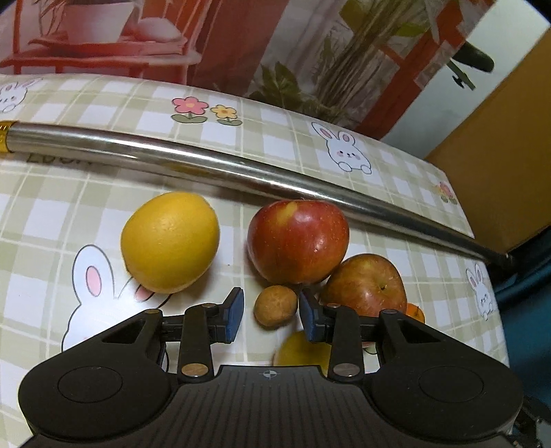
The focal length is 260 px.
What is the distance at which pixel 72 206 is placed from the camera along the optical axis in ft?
0.489

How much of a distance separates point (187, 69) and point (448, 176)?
23.42 inches

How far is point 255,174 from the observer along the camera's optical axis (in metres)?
0.197

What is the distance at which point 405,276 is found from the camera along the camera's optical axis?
0.248m

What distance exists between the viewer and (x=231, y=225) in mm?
197

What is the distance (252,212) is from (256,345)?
10.5cm

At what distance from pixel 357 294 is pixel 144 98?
28.1 cm

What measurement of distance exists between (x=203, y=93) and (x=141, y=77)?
239 mm

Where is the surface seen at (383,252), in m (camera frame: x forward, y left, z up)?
(0.251, -0.118, -0.020)

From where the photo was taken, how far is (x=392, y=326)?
0.261ft

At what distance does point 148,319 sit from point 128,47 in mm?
486

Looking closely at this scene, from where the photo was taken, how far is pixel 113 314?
133 millimetres

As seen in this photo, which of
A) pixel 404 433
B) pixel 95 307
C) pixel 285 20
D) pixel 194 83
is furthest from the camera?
pixel 194 83

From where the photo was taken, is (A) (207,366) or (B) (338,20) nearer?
(A) (207,366)

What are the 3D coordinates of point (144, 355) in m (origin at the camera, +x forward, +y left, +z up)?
(0.063, 0.037, -0.036)

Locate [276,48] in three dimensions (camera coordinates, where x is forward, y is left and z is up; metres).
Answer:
(0.396, -0.010, 0.348)

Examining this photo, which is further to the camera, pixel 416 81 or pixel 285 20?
pixel 416 81

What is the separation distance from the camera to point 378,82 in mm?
464

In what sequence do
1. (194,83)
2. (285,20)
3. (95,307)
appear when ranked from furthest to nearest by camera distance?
(194,83) → (285,20) → (95,307)

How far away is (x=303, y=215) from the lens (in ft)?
0.508

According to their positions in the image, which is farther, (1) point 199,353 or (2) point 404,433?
(1) point 199,353

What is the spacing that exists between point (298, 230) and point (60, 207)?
6.86 inches

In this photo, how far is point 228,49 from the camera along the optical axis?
0.386m
